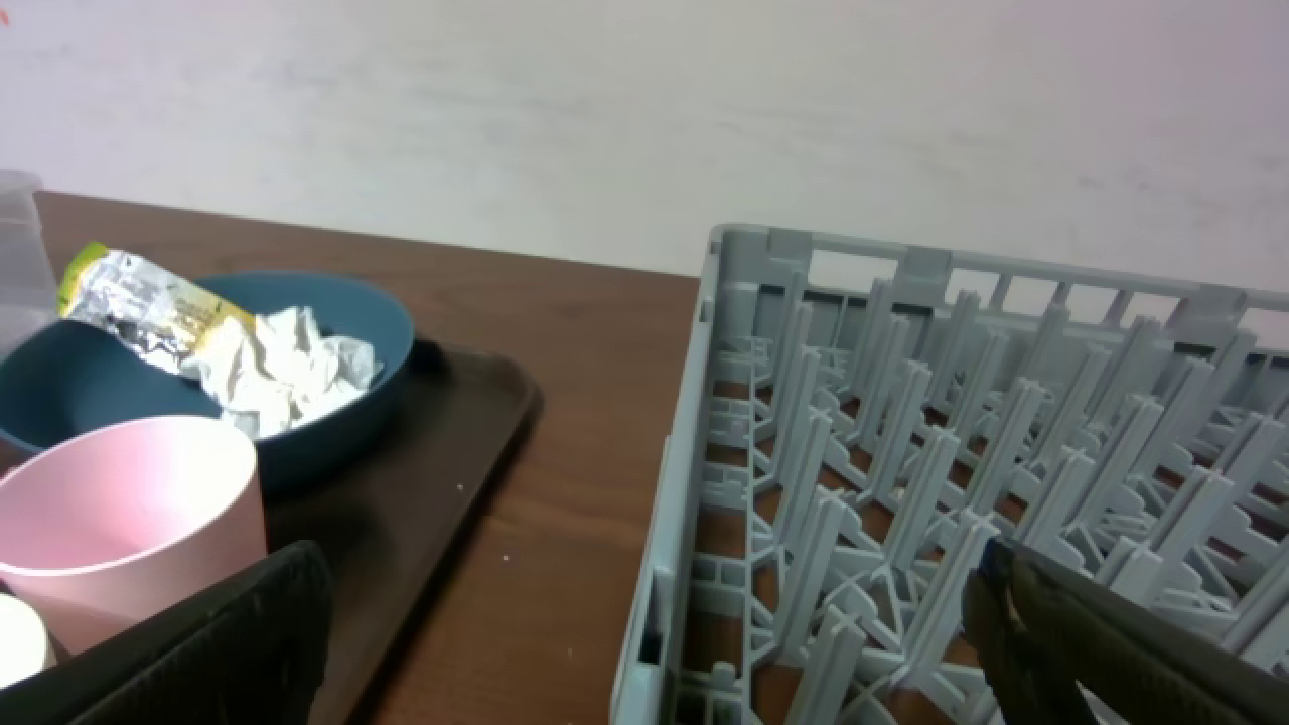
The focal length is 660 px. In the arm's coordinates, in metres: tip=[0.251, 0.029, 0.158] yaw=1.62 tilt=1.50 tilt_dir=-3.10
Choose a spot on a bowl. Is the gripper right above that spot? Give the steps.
Bowl: at (77, 385)
Spot straight below the gripper: below the picture
Gap right in the picture: about -0.305 m
Gap up in the picture: about 0.237 m
Picture right, in the arm's axes = (cos(yaw), sin(yaw)) = (cos(1.62), sin(1.62)) = (-0.049, 0.999)
Picture up, in the arm's axes = (-sin(yaw), cos(yaw)) = (-0.999, -0.049)
Move = gap right * picture right + gap up * picture up = -0.305 * (-0.049, 0.999) + 0.237 * (-0.999, -0.049) = (-0.222, -0.316) m
Target = tip + move = (0.251, 0.029) + (-0.222, -0.316) = (0.029, -0.287) m
Length of the move = sqrt((-0.222)^2 + (-0.316)^2) = 0.386 m
Lined up (within 0.02 m)? 0.386 >= 0.02, so no
